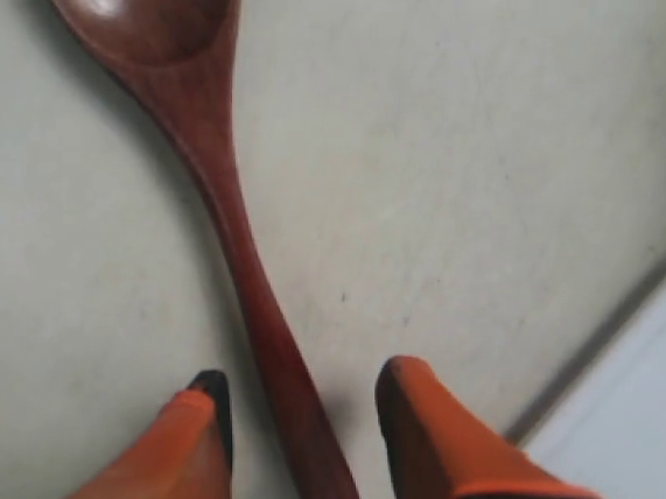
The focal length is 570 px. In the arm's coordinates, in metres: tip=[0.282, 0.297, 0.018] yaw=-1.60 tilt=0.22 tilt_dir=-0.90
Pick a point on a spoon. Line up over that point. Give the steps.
Spoon: pixel (169, 49)
Going straight down, the gripper lands at: (296, 381)
Gap right in the picture ≈ -0.028 m
Gap up in the picture ≈ 0.074 m
Picture right, in the arm's axes = (cos(yaw), sin(yaw)) = (cos(-1.60), sin(-1.60)) = (-0.029, -1.000)
Picture up, in the arm's axes = (-sin(yaw), cos(yaw)) = (1.000, -0.029)
Move = gap right × picture right + gap up × picture up = -0.028 × (-0.029, -1.000) + 0.074 × (1.000, -0.029) = (0.075, 0.026) m
New position = tip + move = (0.282, 0.297) + (0.075, 0.026) = (0.357, 0.323) m
Distance to move = √(0.075² + 0.026²) = 0.079 m
Lined up to begin with (within 0.02 m)? 0.079 ≥ 0.02, so no
